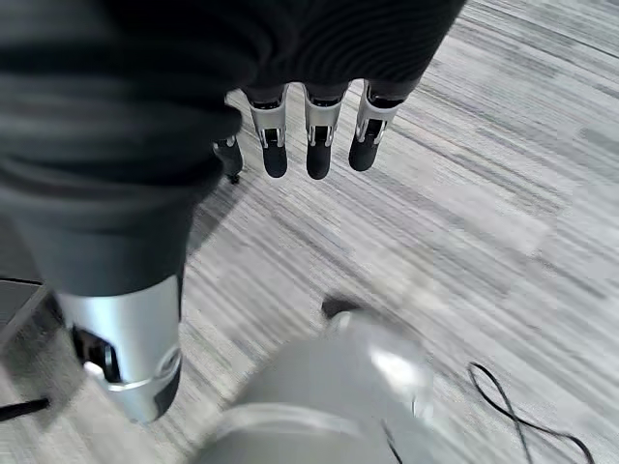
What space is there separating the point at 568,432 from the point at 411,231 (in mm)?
414

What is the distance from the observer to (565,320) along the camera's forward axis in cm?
53.7

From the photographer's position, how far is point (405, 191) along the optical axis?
0.653m

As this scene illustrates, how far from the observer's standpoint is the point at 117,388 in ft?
0.251

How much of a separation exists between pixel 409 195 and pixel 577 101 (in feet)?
1.280

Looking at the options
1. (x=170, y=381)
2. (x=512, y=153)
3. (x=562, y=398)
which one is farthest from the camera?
(x=512, y=153)

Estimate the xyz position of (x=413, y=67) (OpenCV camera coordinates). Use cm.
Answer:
(3.5, -5.3, 9.1)

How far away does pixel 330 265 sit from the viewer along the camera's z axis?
64.5 cm

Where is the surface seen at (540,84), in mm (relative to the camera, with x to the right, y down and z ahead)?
(522, -346, 654)

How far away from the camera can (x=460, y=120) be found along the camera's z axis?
0.670m

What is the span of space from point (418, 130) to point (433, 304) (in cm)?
38.2

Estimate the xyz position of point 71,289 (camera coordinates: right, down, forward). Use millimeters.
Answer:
(-44, 8, 62)

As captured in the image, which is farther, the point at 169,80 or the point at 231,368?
the point at 231,368

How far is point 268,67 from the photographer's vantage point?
76mm

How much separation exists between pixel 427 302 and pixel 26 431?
923 millimetres

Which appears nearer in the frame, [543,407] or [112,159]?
[112,159]

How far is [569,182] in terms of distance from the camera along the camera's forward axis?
59.1 centimetres

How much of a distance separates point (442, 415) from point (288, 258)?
402 millimetres

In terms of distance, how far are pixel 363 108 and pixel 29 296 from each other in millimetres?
483

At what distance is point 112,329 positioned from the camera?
0.067m

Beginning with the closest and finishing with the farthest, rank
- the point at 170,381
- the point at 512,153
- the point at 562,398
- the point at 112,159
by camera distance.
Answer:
the point at 112,159 → the point at 170,381 → the point at 562,398 → the point at 512,153

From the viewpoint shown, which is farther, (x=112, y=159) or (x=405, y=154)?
(x=405, y=154)

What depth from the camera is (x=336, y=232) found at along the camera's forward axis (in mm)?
662
